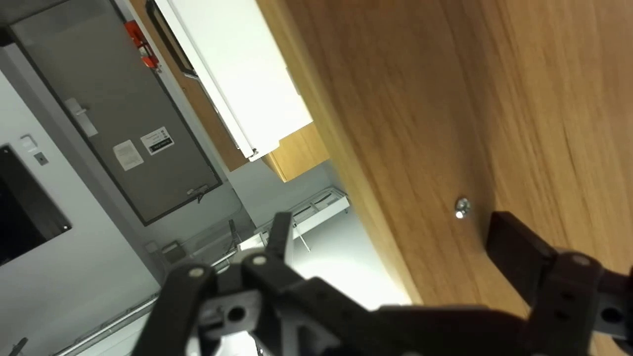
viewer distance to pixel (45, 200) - 2.64 m.
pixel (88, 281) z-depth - 2.85 m.
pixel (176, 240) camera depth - 3.26 m.
